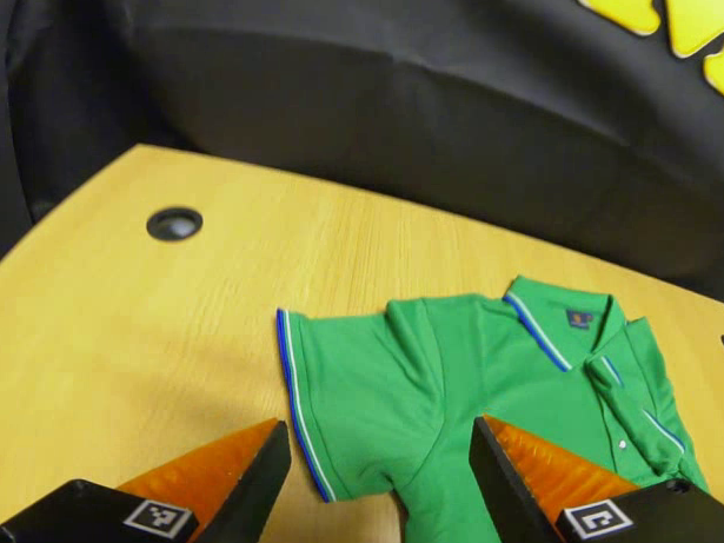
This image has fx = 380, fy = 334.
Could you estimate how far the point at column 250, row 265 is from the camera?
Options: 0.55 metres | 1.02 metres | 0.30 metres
0.30 metres
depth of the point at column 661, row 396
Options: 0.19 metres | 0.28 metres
0.28 metres
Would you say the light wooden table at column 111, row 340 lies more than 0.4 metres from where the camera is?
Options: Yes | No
No
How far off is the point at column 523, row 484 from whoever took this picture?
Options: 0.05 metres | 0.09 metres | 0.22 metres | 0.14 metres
0.09 metres
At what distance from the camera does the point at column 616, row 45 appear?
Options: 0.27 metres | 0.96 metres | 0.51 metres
0.27 metres
